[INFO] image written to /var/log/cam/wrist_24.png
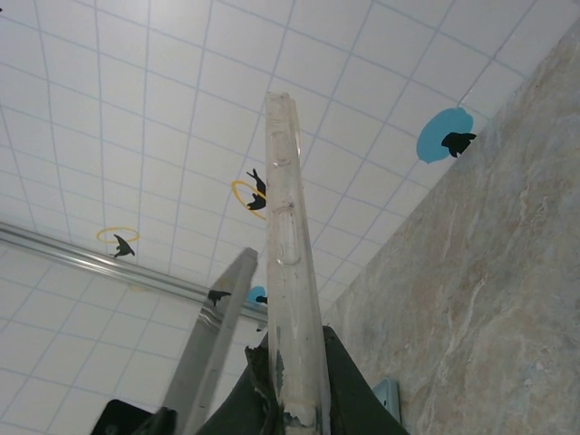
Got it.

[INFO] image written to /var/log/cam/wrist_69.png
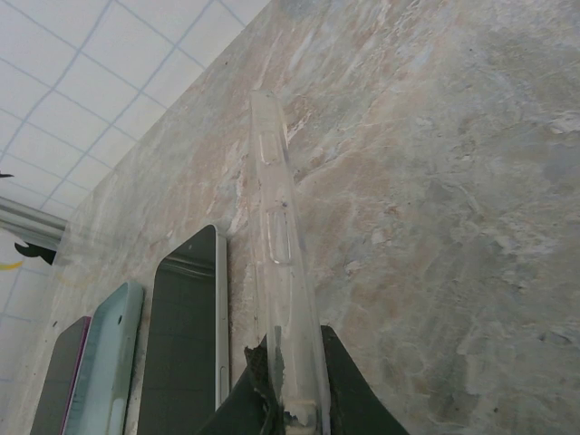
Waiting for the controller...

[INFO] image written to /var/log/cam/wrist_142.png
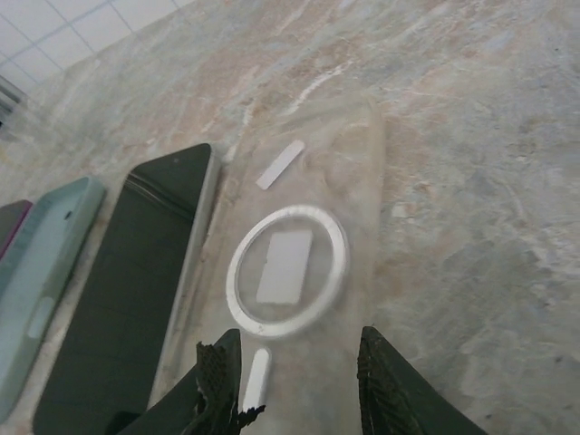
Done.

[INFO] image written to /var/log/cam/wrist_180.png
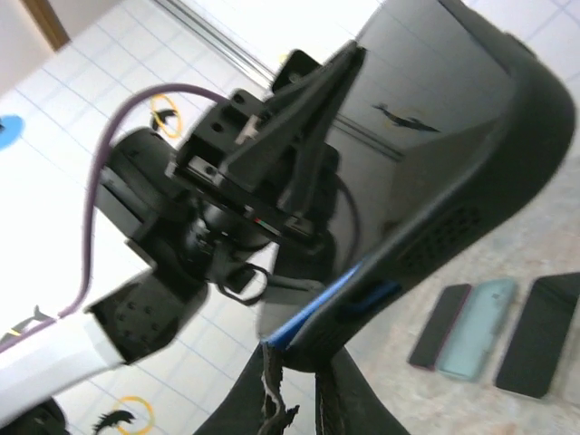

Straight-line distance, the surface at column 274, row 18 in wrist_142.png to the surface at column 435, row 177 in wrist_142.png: 20.0 cm.
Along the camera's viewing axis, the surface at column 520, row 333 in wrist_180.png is 39.3 cm out.
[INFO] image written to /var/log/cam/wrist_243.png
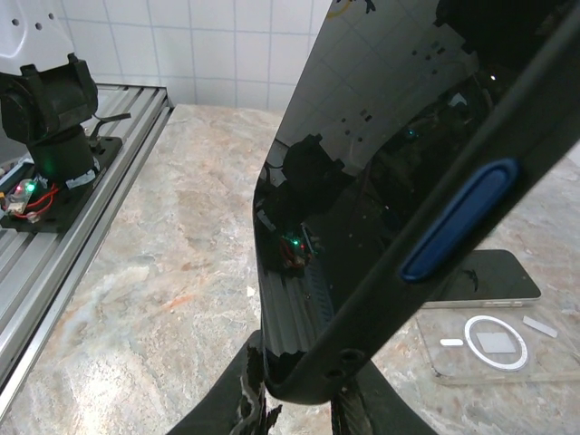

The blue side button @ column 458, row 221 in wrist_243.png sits 4.5 cm from the camera.
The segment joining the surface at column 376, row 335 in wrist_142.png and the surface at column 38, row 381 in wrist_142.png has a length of 18.2 cm.
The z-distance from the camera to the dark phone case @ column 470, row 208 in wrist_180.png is 4.3 cm.
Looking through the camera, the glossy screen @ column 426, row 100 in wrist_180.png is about 6.3 cm away.
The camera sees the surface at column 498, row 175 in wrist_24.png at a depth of 38.6 cm.
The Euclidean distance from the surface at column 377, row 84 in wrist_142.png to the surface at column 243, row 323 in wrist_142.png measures 12.8 cm.
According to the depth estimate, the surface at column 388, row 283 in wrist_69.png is 13.2 cm from the camera.
